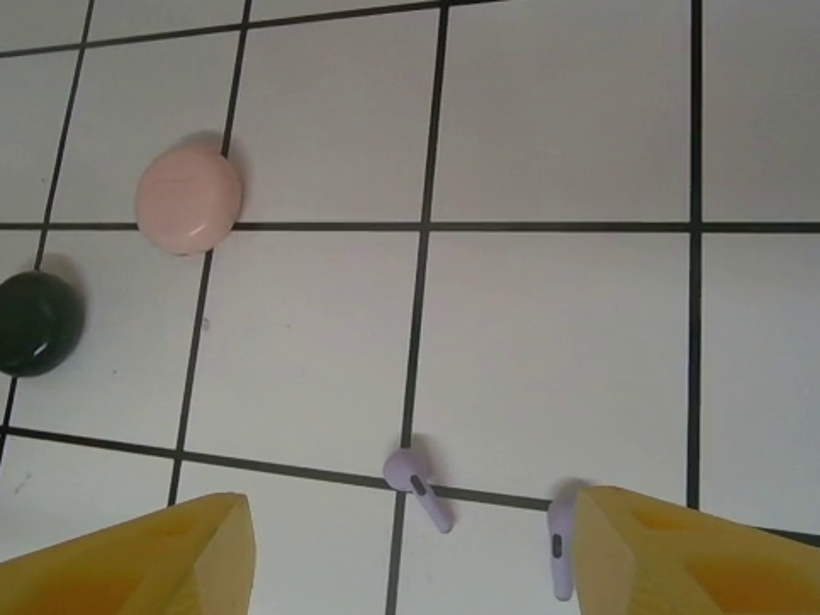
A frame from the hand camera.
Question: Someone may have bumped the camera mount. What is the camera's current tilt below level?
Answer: 70 degrees

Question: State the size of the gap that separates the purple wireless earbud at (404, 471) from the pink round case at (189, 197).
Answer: 4.6 in

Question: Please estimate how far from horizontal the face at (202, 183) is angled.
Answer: 12 degrees

